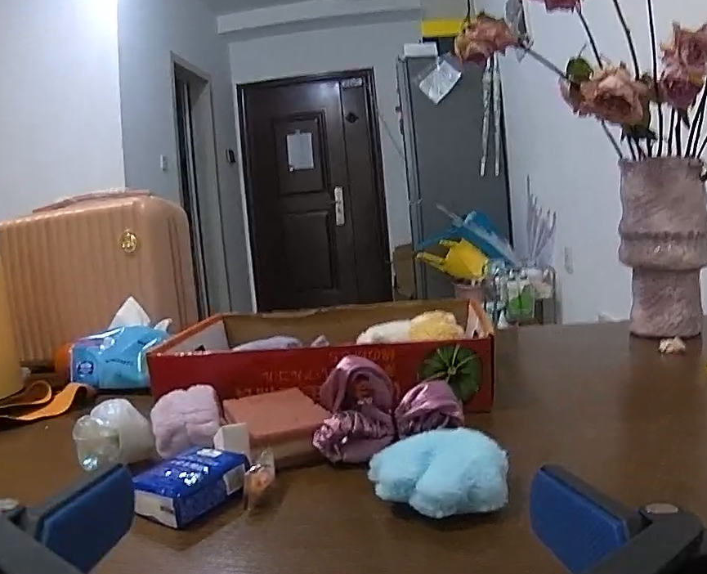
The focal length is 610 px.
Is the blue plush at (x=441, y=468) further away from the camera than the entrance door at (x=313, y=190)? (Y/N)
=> N
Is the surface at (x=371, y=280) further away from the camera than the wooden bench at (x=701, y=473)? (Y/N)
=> Y
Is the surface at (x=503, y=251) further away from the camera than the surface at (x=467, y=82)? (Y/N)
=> N
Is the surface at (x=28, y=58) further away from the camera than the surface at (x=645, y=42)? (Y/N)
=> Y
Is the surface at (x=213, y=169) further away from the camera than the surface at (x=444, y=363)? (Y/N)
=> Y
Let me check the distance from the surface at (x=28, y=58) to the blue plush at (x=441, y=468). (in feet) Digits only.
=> 11.3
